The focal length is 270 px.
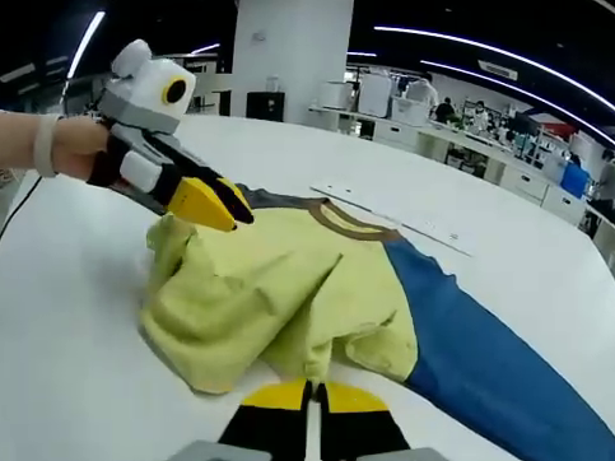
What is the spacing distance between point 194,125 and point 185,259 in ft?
3.760

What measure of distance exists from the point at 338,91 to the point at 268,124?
4.914 ft

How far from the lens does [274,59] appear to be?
97.39 inches

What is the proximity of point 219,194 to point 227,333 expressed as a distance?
0.109 metres

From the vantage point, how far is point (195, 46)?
4.526 meters

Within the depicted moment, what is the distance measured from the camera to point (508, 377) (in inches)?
6.23

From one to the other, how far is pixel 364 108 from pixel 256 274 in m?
2.430

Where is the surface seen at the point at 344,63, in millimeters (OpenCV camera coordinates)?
(456, -2151, 2932)

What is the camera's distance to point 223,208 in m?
0.174

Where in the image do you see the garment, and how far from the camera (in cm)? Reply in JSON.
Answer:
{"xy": [269, 299], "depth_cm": 17.5}

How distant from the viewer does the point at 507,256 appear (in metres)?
0.342

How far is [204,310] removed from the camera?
174 mm

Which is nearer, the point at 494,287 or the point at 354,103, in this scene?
the point at 494,287

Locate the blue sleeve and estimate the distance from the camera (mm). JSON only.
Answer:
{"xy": [499, 377], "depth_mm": 160}

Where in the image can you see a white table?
[68,363]

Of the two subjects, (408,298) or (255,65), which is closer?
(408,298)

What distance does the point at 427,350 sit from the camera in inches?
7.28

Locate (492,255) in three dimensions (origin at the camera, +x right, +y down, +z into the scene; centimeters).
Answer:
(28.1, 3.2, 33.9)

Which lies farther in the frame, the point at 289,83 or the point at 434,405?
the point at 289,83

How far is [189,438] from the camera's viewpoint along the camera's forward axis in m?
0.116
